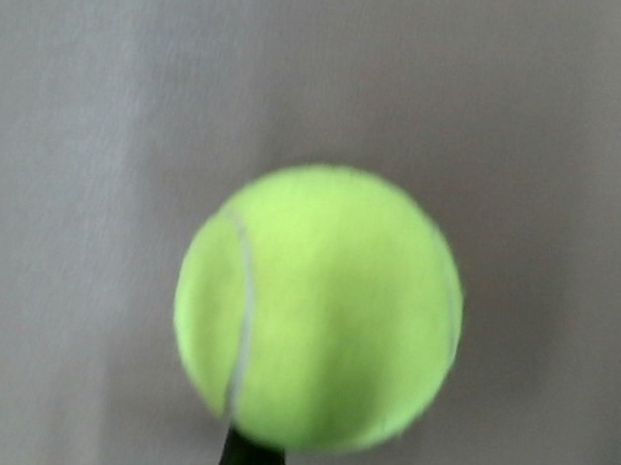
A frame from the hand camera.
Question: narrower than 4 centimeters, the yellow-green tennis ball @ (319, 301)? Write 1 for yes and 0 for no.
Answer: 0

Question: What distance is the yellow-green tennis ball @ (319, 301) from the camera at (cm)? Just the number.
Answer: 11.7

